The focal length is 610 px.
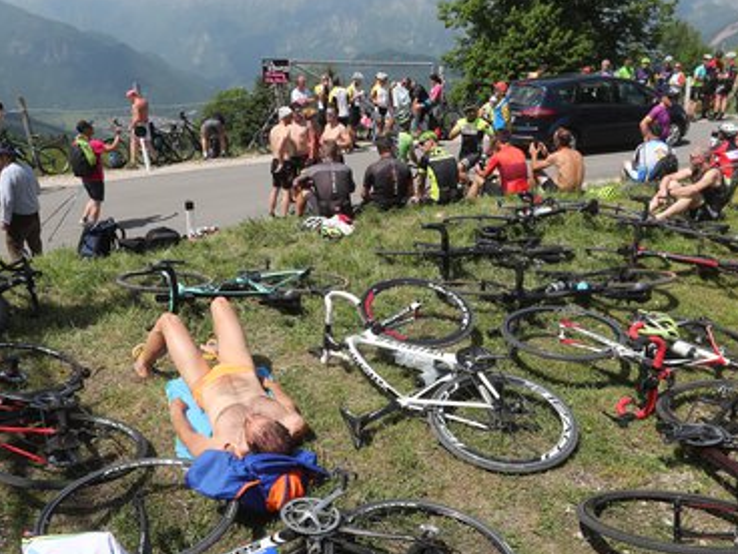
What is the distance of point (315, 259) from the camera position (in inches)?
360

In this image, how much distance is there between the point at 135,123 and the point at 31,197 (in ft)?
33.0

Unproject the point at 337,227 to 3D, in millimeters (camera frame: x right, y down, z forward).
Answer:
(-509, -793, 9983)

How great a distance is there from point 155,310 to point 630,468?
554cm

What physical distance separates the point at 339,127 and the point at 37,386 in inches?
312

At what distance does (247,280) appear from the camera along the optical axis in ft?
25.2

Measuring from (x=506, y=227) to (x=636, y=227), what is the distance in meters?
2.10

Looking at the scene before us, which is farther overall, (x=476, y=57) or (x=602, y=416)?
(x=476, y=57)

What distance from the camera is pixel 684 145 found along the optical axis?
19.0m

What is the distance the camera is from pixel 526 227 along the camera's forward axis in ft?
30.8

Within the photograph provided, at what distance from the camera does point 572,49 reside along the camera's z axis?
3536 centimetres

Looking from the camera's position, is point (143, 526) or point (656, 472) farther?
point (656, 472)

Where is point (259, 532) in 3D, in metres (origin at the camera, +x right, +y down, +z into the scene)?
(-0.79, 1.86, 4.30)

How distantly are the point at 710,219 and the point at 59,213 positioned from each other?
13.1 m

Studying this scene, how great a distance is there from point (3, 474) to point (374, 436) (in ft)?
9.45

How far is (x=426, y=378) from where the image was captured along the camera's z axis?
213 inches

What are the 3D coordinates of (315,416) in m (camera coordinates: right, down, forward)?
(-0.49, 1.29, 5.51)

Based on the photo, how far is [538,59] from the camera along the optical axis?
35239 millimetres

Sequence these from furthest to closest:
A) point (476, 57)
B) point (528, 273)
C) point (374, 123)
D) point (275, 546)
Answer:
point (476, 57) → point (374, 123) → point (528, 273) → point (275, 546)

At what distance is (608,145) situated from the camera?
17968 mm

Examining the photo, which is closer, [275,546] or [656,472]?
[275,546]

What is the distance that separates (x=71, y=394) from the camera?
497 cm

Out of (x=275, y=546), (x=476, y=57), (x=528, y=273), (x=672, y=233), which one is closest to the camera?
(x=275, y=546)
